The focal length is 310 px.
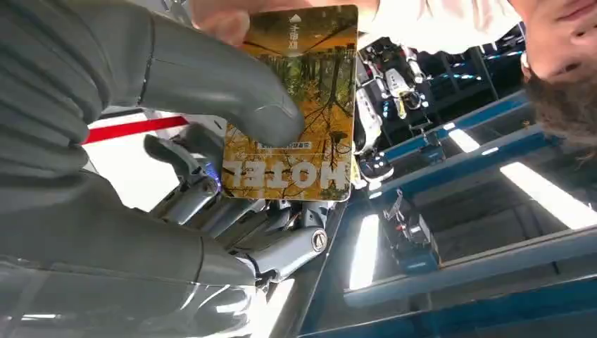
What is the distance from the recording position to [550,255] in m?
1.991

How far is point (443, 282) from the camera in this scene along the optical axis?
7.234 ft

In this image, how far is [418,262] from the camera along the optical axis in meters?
2.105

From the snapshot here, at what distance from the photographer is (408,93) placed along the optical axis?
4.141 m

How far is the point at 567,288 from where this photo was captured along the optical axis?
165.4cm

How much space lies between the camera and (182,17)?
1847 millimetres

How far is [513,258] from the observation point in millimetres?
2052

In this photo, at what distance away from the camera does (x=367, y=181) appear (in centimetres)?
216.8

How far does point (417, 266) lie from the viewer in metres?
2.104
